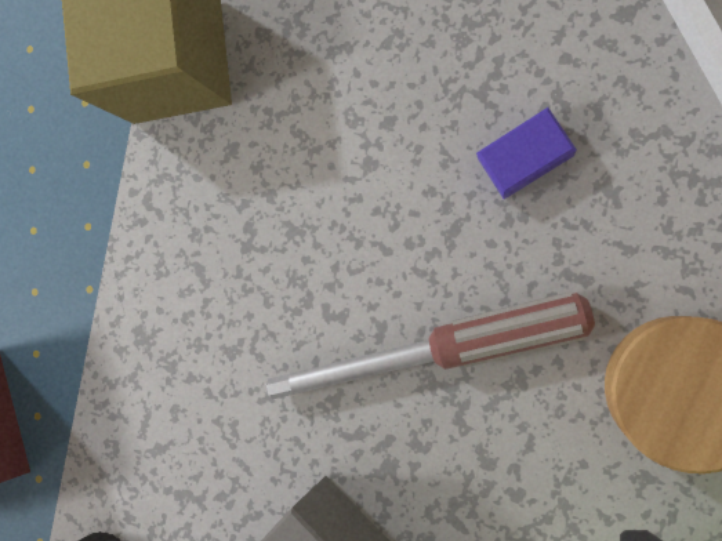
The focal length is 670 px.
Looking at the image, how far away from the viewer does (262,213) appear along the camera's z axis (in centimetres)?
27.5

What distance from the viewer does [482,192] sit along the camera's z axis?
0.256 meters

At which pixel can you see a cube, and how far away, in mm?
[145,37], 239 mm

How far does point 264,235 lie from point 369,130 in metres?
0.060

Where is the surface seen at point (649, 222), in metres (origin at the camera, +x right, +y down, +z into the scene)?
(0.104, -0.017, 0.242)

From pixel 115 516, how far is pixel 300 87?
0.196 meters

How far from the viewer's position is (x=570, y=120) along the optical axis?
0.250 meters

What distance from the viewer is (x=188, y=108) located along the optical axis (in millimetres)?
276

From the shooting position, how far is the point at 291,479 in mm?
268

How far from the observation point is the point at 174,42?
23.7 cm

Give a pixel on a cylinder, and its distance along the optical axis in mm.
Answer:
[693, 394], 217 mm

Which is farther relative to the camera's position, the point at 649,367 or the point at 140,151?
the point at 140,151

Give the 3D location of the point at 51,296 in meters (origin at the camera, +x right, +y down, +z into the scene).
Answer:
(-0.136, 0.011, 0.295)

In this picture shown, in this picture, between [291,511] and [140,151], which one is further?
[140,151]

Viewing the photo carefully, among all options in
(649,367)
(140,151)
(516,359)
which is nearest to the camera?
(649,367)

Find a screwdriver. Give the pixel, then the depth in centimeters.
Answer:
[460, 342], 23.9 centimeters

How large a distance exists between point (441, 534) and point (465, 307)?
8.7cm

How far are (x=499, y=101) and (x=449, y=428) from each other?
12.6 centimetres

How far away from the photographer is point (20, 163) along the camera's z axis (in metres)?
0.302

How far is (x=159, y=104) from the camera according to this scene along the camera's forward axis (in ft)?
0.877
